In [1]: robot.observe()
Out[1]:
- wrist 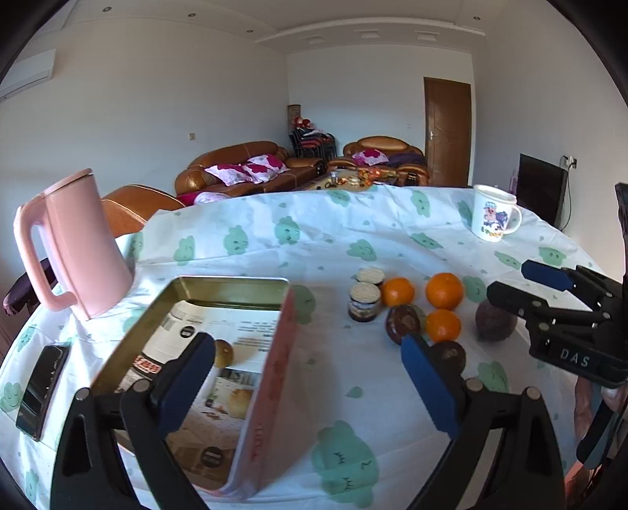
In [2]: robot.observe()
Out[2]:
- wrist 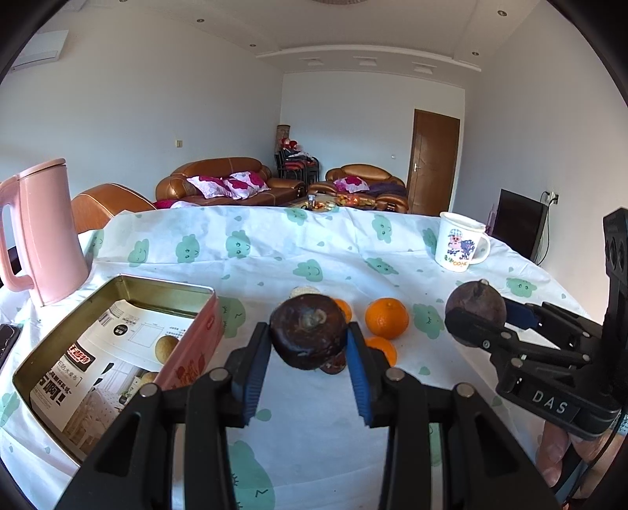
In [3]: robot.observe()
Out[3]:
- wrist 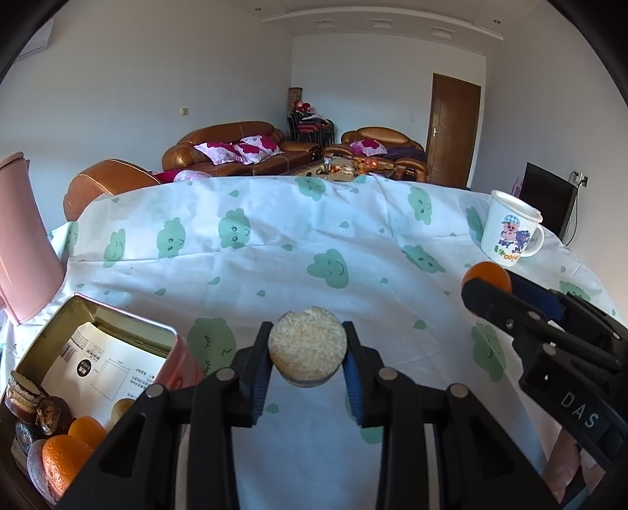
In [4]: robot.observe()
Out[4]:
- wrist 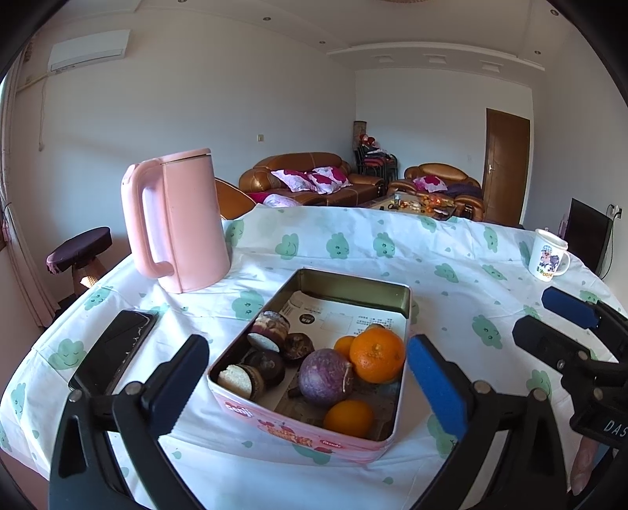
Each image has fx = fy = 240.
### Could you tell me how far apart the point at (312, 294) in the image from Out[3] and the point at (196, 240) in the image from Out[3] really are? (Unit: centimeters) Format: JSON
{"answer_cm": 17.5}

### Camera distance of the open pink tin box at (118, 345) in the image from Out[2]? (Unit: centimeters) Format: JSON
{"answer_cm": 18.4}

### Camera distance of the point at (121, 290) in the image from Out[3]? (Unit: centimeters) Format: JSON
{"answer_cm": 20.6}

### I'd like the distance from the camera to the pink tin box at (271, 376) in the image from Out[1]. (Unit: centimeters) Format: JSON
{"answer_cm": 15.9}

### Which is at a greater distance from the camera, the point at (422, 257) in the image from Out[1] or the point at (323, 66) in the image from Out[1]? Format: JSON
{"answer": "point at (323, 66) in the image from Out[1]"}

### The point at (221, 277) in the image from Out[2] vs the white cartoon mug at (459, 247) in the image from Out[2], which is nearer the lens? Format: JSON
{"answer": "point at (221, 277) in the image from Out[2]"}

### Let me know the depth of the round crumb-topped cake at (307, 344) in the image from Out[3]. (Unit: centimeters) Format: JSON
{"answer_cm": 9.5}

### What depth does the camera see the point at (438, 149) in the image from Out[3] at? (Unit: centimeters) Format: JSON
{"answer_cm": 336.7}

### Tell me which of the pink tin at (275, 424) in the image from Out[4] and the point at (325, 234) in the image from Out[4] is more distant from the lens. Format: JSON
{"answer": "point at (325, 234) in the image from Out[4]"}

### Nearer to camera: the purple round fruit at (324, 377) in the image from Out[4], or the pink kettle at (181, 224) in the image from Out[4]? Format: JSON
{"answer": "purple round fruit"}

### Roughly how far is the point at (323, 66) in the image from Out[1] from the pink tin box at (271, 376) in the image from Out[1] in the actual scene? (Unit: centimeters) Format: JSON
{"answer_cm": 503.7}

